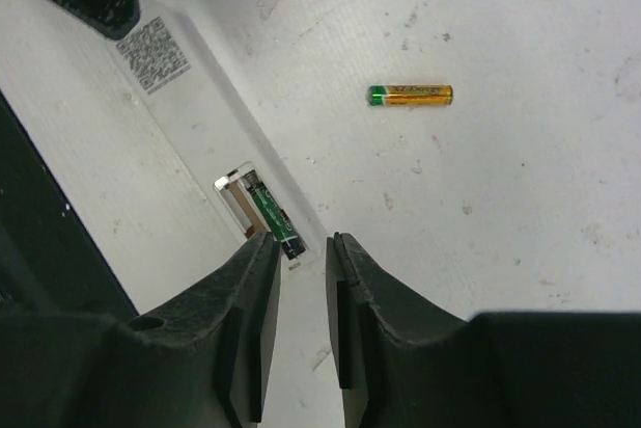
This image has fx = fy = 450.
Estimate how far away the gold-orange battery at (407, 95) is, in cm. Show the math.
Physical span ≈ 4.4 cm
Opposite edges: (367, 95), (452, 95)
Span in pixels = 452 - 367 = 85 px
Distance = focal length · physical span / span in pixels = 450 · 4.4 / 85 = 23.3 cm
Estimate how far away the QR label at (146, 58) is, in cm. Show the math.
Physical span ≈ 2.5 cm
Opposite edges: (131, 69), (174, 41)
Span in pixels = √((174 - 131)² + (69 - 41)²) = 51 px
Distance = focal length · physical span / span in pixels = 450 · 2.5 / 51 = 22.1 cm
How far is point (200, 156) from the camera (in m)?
0.223
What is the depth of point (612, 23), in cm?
23.7
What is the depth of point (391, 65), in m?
0.239
